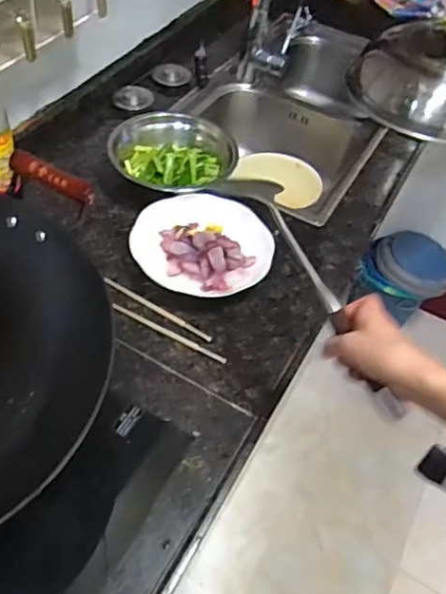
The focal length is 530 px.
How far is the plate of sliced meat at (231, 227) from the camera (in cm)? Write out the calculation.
Endpoints: (128, 245), (275, 245)
Actual span ≈ 22.0 cm
Span in pixels = 275 − 128 = 147 px
Distance = focal length × actual span / span in pixels = 530 × 22.0 / 147 = 79.3 cm
